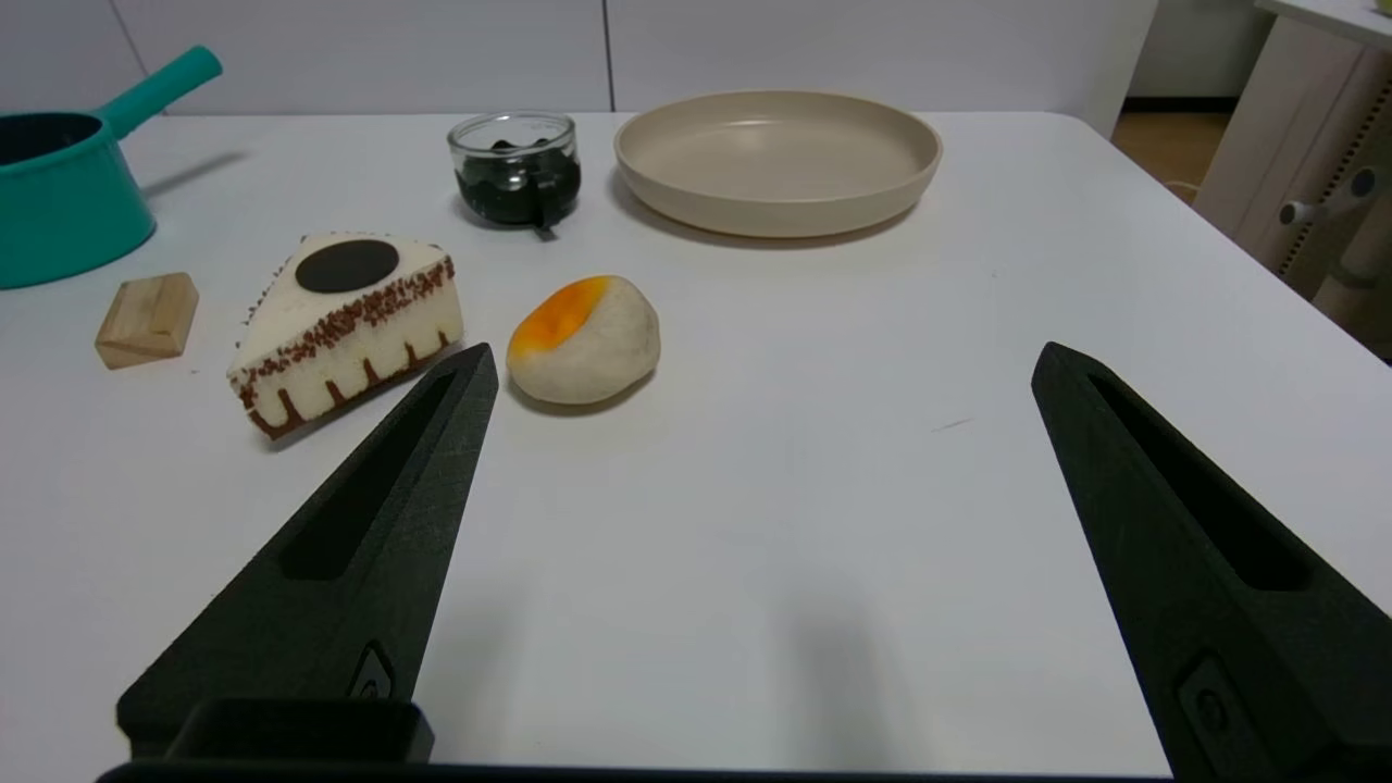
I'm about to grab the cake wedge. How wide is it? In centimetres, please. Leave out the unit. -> 9.4
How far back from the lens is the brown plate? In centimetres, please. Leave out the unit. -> 51.4
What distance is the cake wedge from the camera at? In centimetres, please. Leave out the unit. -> 27.4
